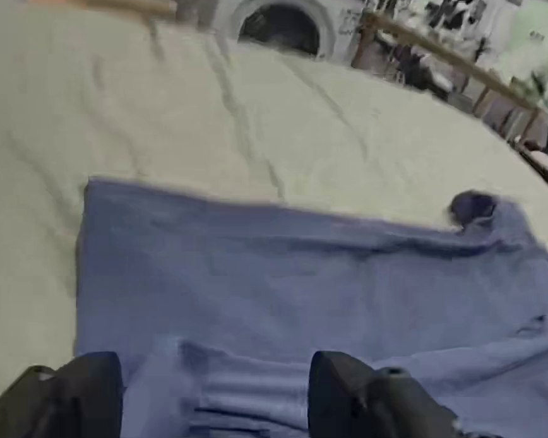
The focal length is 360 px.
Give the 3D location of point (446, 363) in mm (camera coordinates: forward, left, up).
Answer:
(270, -148, -121)

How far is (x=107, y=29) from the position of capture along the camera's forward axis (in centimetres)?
56.7

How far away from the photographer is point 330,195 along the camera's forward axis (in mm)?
394

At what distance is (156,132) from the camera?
357mm

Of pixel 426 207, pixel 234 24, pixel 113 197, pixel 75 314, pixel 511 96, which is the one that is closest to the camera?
pixel 75 314

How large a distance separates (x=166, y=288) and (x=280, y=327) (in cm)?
8.2

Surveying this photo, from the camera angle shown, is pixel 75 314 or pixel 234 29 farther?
pixel 234 29

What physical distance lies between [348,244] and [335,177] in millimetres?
125

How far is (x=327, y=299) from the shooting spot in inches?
10.93

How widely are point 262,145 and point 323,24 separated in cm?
119.2

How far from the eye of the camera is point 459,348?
29.0cm

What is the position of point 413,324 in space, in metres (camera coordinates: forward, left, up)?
(0.293, -0.123, -0.091)

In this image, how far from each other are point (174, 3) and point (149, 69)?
116.9 cm

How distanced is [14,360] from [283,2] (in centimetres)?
145.0

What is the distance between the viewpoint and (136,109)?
37.6cm

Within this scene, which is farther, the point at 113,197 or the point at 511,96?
the point at 511,96

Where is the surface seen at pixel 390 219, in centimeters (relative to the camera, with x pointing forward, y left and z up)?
(40.6, -13.5, -0.1)

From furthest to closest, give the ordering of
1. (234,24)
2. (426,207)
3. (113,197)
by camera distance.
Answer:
1. (234,24)
2. (426,207)
3. (113,197)

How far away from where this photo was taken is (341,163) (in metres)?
0.464

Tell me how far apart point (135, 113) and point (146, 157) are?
3.38 inches

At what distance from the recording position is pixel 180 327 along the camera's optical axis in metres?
0.209

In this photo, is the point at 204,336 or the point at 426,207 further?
the point at 426,207

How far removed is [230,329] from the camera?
0.224 meters
